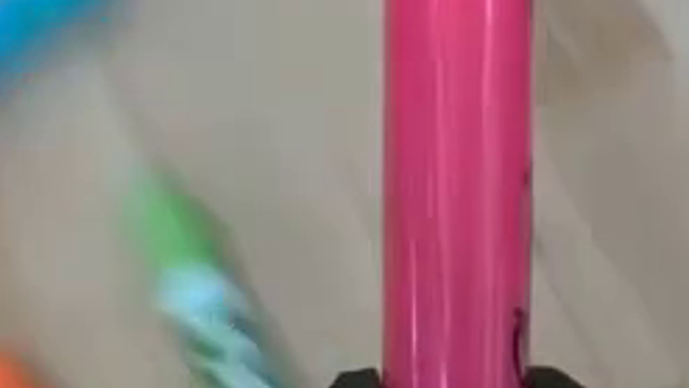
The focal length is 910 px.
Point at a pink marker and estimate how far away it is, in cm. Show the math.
Position in the image: (458, 140)
Opposite edges: (383, 250), (528, 251)
Span in the image = √((528 − 383)² + (251 − 250)²) = 145 px
True span ≈ 1.5 cm
Depth = focal length × true span / span in the image = 910 × 1.5 / 145 = 9.4 cm
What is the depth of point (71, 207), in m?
0.240
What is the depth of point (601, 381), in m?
0.209
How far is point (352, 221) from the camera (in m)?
0.228
